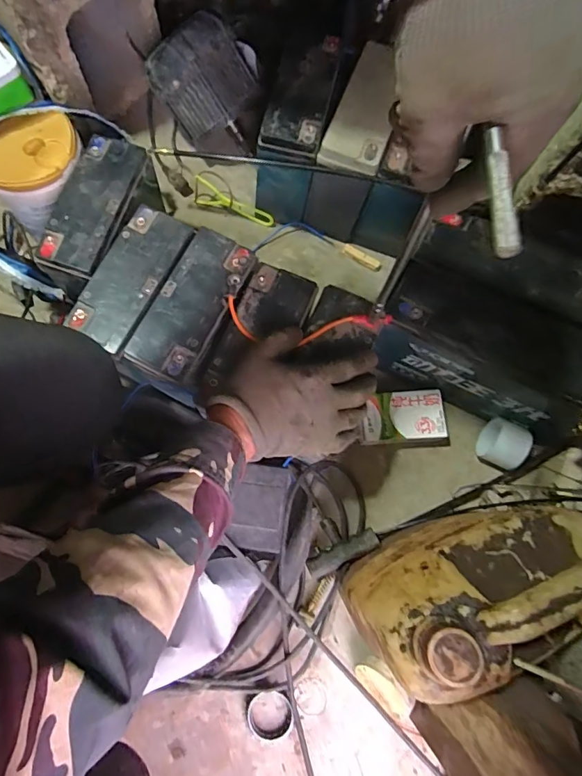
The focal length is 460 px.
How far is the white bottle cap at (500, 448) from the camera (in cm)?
59.9
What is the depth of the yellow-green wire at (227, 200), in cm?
69.7
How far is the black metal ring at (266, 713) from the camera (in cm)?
55.8
